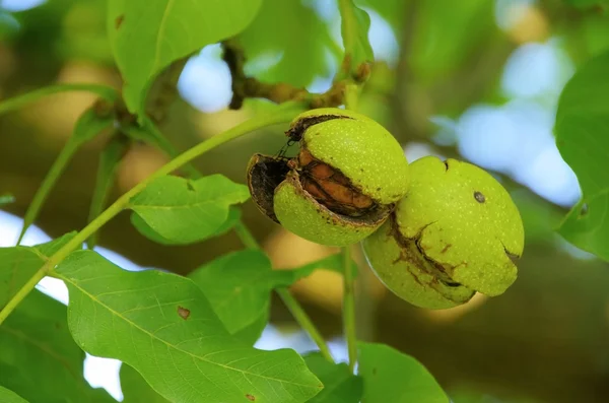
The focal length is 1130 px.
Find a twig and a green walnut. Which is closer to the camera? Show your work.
Twig: pixel (277, 88), depth ≈ 44.1 cm
Green walnut: pixel (331, 177), depth ≈ 38.2 cm
Comparison: 38.2 < 44.1
Closer: green walnut
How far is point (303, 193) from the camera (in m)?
0.37
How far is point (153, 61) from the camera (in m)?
0.40
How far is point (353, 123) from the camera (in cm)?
38.0
